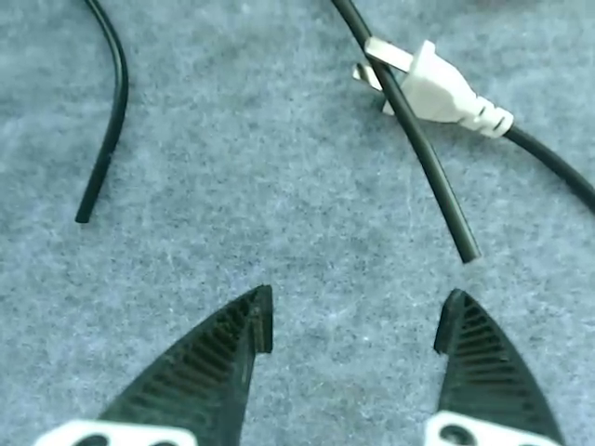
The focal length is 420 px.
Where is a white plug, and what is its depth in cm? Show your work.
Location: (439, 95)
Edges: (379, 38), (489, 137)
Apparent size = sqrt((489 - 379)^2 + (137 - 38)^2) = 148 px
True size: about 4.9 cm
Depth = focal length * true size / apparent size = 420 * 4.9 / 148 = 13.9 cm
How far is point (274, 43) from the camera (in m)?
0.145
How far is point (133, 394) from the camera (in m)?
0.085
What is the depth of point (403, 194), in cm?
14.4
